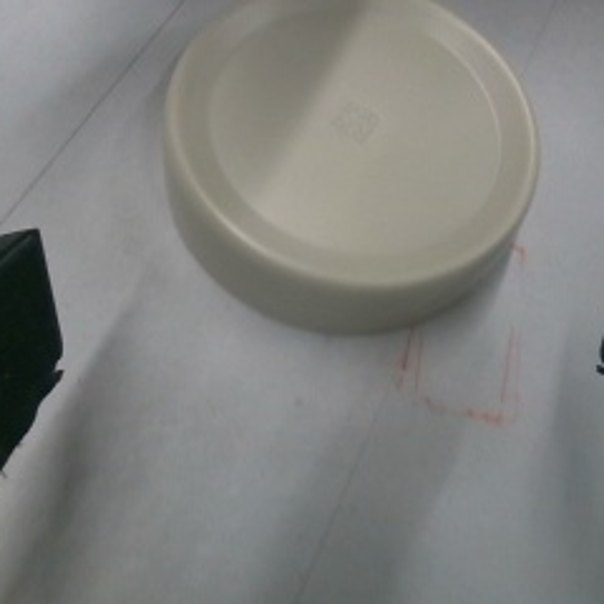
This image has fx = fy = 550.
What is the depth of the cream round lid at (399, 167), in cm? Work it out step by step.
True size ≈ 7.9 cm
Edges: (167, 167), (537, 167)
Apparent size = 537 − 167 = 370 px
Depth = focal length × true size / apparent size = 550 × 7.9 / 370 = 11.7 cm
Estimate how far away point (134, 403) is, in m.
0.11
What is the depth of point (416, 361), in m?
0.12
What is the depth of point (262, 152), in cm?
11.3
